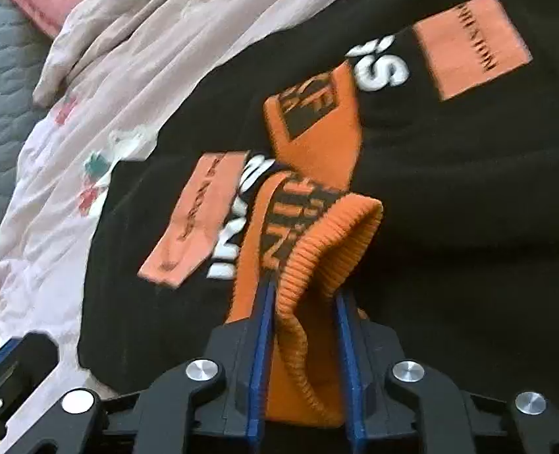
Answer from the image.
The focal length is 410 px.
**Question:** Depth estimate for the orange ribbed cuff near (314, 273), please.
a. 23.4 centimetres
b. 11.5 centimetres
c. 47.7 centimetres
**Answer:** b

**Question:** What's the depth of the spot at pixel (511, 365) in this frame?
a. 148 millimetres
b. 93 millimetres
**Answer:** b

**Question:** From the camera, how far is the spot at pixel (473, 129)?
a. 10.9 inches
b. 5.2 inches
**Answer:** b

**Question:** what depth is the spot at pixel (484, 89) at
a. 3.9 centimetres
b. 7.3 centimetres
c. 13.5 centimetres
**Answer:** c

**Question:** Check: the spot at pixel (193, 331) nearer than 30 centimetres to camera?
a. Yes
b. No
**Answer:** a

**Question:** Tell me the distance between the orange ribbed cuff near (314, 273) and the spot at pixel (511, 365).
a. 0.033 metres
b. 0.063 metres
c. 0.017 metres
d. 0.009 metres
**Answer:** b

